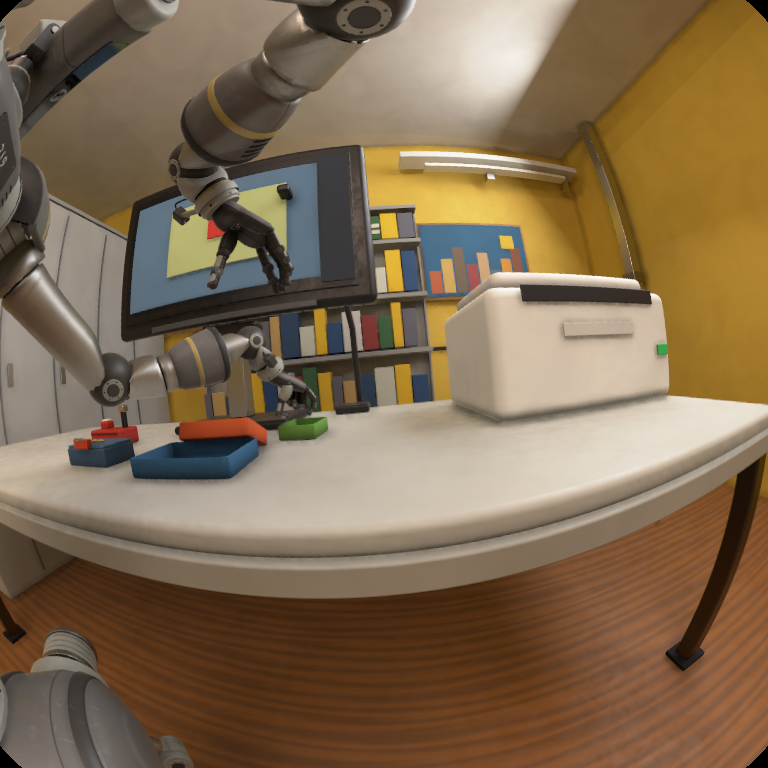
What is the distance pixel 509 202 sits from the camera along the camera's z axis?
240.5cm

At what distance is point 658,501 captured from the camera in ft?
0.83

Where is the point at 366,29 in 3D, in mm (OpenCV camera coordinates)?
(-13, -267, 131)

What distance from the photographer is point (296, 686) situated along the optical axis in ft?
1.97

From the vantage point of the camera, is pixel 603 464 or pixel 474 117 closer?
pixel 603 464

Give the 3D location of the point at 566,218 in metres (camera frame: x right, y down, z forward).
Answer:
(1.755, -1.592, 2.424)

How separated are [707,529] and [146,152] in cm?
453.0

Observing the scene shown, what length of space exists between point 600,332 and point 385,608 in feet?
3.76

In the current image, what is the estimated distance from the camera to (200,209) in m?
0.32

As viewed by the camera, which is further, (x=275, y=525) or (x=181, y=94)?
(x=181, y=94)

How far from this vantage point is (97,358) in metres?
0.36

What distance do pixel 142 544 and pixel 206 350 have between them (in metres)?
0.36

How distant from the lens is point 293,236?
0.87m

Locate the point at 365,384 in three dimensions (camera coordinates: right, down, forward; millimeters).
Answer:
(-123, 3, 2108)

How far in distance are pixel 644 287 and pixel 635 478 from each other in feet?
8.12

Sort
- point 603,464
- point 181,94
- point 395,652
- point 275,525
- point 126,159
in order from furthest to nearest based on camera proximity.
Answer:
point 126,159
point 181,94
point 395,652
point 603,464
point 275,525

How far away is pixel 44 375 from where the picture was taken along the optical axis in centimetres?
103.0

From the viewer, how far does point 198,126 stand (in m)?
0.21

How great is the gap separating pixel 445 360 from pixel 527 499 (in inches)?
86.97

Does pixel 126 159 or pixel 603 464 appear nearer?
pixel 603 464

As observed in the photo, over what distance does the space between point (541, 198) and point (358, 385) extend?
8.716ft

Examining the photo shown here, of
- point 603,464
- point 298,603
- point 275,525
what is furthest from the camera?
point 298,603

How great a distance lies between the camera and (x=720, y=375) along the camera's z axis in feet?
3.89
